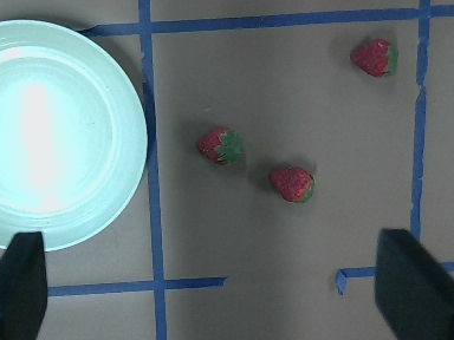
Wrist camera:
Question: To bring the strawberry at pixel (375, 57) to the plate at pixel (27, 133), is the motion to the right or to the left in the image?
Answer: left

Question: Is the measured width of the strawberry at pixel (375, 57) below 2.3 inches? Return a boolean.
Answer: true

